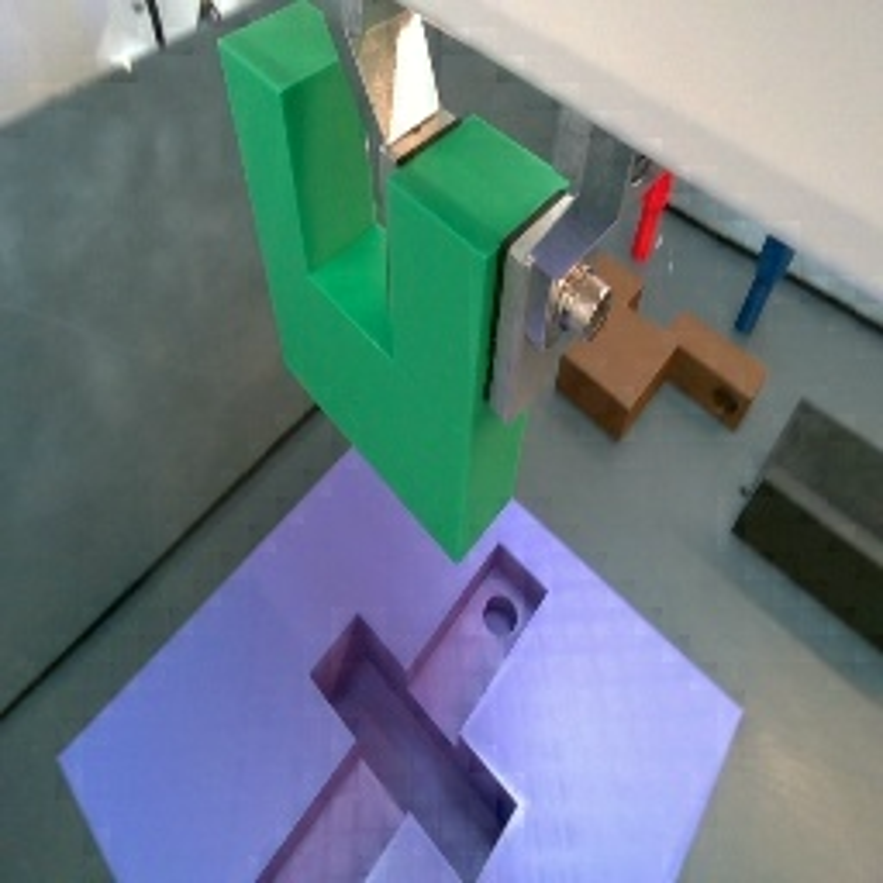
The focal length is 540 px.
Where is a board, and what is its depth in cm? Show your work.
Location: (243, 726)
Edges: (146, 667), (695, 667)
Apparent span = 695 - 146 = 549 px
Real span ≈ 27.3 cm
Distance from the camera = focal length · real span / apparent span = 540 · 27.3 / 549 = 26.9 cm
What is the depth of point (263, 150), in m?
0.167
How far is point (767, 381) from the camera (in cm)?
43.5
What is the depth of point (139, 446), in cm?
34.1
